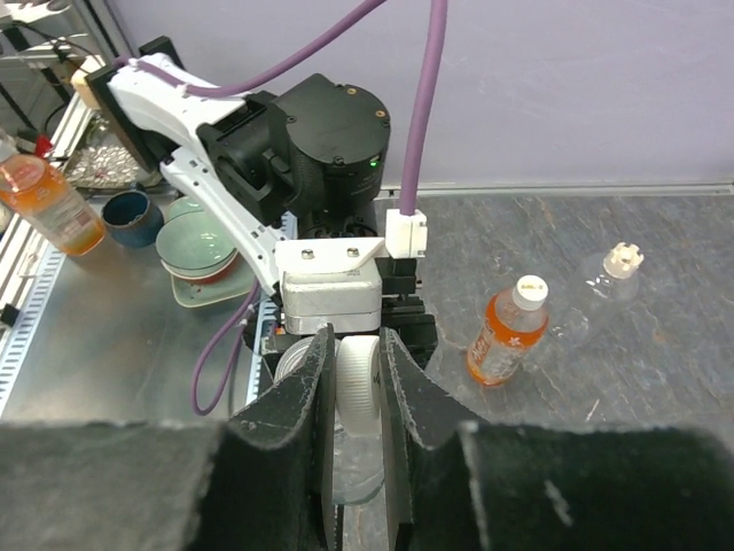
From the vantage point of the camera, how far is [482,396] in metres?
0.598

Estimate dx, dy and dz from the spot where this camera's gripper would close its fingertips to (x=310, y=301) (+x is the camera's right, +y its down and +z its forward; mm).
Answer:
(-21, -11, 37)

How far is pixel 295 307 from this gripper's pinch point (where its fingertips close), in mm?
47

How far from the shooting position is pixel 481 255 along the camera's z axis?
710 millimetres

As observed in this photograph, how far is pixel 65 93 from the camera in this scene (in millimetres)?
1700

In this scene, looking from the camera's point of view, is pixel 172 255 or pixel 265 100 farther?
pixel 172 255

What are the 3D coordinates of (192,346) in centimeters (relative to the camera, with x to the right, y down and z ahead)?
(-25.1, 10.1, 64.7)

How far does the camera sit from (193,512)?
0.101ft

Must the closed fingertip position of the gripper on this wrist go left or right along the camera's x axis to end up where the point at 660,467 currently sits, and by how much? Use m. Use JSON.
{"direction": "right", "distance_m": 0.023}

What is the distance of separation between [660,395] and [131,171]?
2.977 ft

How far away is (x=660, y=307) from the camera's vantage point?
25.71 inches

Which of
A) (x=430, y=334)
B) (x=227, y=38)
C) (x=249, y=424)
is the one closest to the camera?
(x=249, y=424)

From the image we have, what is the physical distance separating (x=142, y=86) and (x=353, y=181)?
0.261m

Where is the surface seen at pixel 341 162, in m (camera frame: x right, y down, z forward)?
(-0.012, -0.059, 0.231)

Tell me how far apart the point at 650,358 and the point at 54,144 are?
1.093 meters

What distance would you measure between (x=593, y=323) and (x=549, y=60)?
375mm

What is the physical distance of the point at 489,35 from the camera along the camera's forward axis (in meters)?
0.600

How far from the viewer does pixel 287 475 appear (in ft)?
0.159

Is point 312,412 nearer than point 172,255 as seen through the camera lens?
Yes

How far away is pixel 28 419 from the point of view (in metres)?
0.602

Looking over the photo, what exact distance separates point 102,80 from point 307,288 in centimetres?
36.9

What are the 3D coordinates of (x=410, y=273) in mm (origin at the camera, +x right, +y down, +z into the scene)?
(20, -1, 197)

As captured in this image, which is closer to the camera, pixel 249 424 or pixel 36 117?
pixel 249 424

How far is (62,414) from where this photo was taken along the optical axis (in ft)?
1.979

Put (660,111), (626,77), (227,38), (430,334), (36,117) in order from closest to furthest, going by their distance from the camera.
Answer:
(430,334)
(227,38)
(626,77)
(660,111)
(36,117)

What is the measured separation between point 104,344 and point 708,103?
985mm

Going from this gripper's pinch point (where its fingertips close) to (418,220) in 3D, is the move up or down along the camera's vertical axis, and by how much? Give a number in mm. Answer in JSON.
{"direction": "up", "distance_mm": 44}
